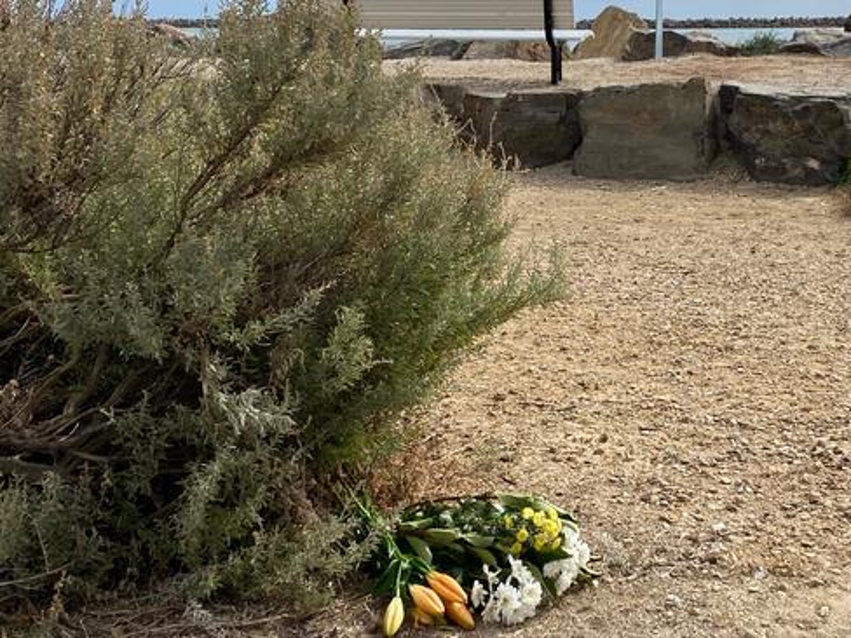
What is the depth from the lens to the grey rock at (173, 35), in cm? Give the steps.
Opposite edges: (151, 24), (191, 44)
Actual size parallel to the image plane ≈ 9.5 cm
Size in the image = √((191 - 151)² + (44 - 24)²) = 45 px
Focal length ≈ 1310 px
Distance from the camera = focal length × actual size / size in the image = 1310 × 9.5 / 45 = 276.6 cm
